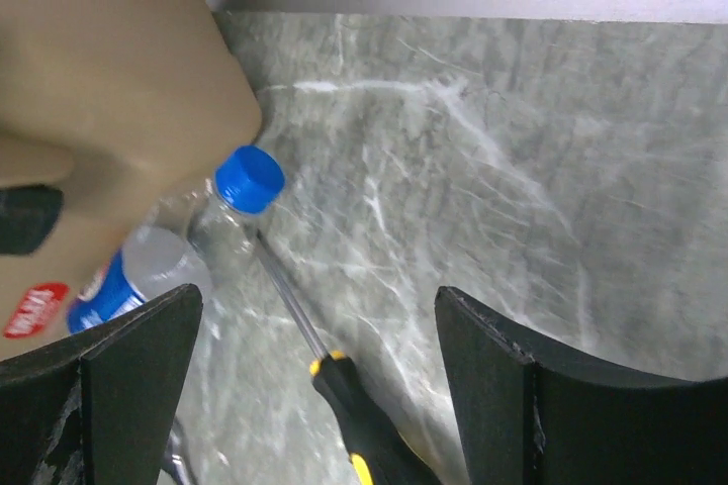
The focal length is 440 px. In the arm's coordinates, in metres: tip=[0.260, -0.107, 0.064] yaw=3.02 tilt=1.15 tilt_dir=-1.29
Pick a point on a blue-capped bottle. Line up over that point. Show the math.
Blue-capped bottle: pixel (162, 260)
Going straight down, the gripper lands at: (406, 295)
Offset right in the picture ~ -0.129 m
Offset up in the picture ~ 0.020 m
Picture right, in the arm's axes = (cos(yaw), sin(yaw)) = (cos(3.02), sin(3.02)) = (-0.993, 0.121)
Picture up, in the arm's axes = (-sin(yaw), cos(yaw)) = (-0.121, -0.993)
Move = offset right * picture right + offset up * picture up = -0.129 * (-0.993, 0.121) + 0.020 * (-0.121, -0.993) = (0.126, -0.035) m
New position = tip + move = (0.260, -0.107) + (0.126, -0.035) = (0.386, -0.142) m
Length of the move = sqrt(0.126**2 + (-0.035)**2) = 0.131 m
Lined up to begin with (within 0.02 m)? 0.131 >= 0.02, so no
